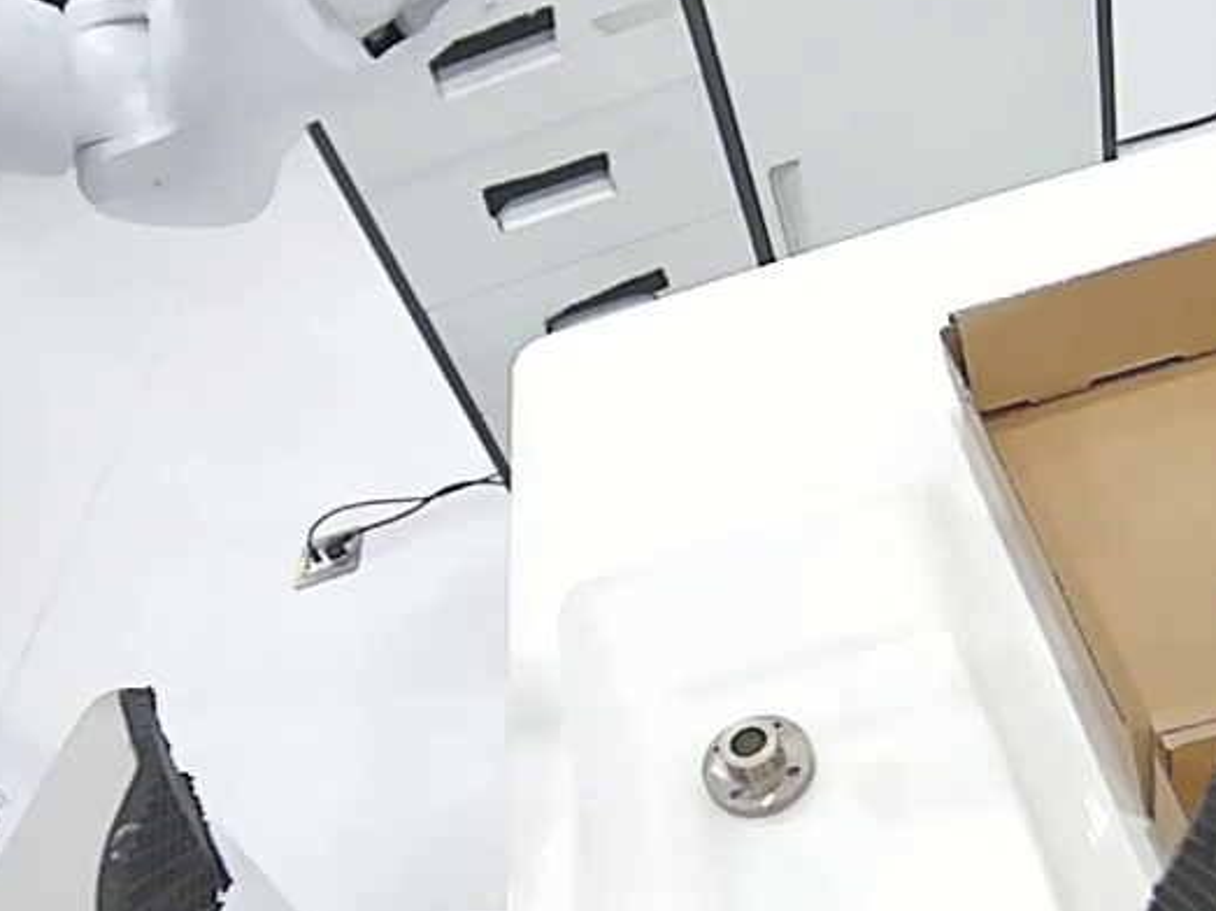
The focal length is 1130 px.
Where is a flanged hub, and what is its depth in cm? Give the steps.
Position in the image: (759, 772)
Edge pixels: (706, 793), (810, 741)
Span in pixels = √((810 − 706)² + (793 − 741)²) = 116 px
Real span ≈ 5.6 cm
Depth = focal length × real span / span in pixels = 1130 × 5.6 / 116 = 54.6 cm
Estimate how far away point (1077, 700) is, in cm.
52.5
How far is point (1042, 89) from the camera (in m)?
1.060
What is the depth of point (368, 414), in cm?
218.9
